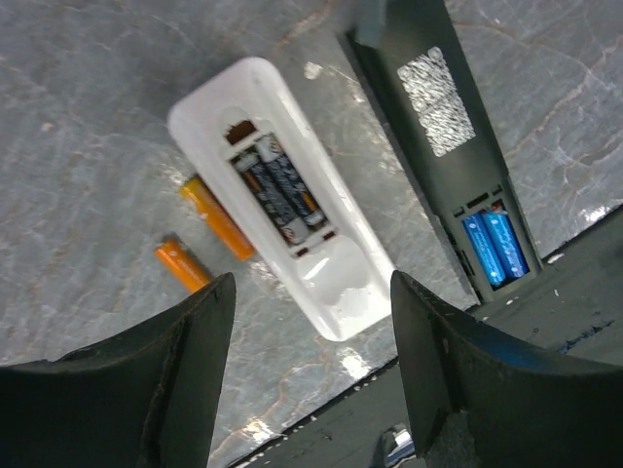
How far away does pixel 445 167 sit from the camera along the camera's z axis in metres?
0.17

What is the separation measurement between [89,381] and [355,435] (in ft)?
0.70

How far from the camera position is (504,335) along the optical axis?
9.0 cm

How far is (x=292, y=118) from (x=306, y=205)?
3.6 centimetres

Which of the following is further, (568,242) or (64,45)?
(568,242)

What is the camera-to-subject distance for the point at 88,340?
0.19 m

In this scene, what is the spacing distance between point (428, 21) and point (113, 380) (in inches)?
6.11

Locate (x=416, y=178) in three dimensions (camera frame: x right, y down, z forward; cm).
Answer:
(4.6, -2.6, 17.7)

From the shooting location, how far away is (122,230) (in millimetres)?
174

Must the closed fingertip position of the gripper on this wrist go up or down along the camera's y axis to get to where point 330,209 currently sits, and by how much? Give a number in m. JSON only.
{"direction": "up", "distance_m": 0.030}

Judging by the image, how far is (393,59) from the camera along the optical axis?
0.15 meters

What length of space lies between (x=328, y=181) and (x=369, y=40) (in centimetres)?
5.7

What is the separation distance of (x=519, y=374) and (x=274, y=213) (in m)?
0.12

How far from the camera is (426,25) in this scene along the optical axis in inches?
5.76

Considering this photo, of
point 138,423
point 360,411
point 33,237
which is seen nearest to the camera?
point 138,423

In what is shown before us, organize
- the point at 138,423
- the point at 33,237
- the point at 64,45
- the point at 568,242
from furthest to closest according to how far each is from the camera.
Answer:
1. the point at 568,242
2. the point at 33,237
3. the point at 64,45
4. the point at 138,423

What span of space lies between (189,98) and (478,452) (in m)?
0.14

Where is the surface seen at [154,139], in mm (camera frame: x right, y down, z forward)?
(-70, -41, 162)

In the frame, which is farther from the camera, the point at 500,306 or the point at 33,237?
the point at 500,306

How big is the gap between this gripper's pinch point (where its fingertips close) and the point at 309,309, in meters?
0.03

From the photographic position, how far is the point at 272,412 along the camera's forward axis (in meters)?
0.22

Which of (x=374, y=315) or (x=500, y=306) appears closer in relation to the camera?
(x=374, y=315)

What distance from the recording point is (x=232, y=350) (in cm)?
20.3

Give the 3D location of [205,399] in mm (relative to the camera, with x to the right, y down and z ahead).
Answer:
(-33, 48, 111)

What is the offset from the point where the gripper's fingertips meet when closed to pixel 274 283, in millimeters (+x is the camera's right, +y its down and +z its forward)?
(-20, 5, 43)

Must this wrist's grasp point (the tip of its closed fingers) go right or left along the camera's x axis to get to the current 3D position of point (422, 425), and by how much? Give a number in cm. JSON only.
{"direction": "right", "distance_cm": 3.2}

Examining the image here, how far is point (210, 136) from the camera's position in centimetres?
14.8
